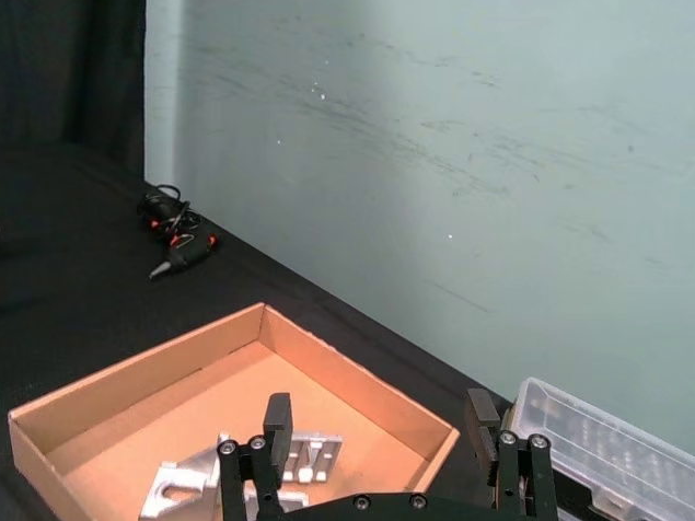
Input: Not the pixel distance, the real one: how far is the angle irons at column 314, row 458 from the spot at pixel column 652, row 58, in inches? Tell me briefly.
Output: 22.8 inches
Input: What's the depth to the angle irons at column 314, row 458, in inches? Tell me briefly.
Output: Roughly 11.0 inches from the viewpoint.
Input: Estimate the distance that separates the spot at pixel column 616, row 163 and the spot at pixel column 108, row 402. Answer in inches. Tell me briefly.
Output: They're about 24.0 inches apart.
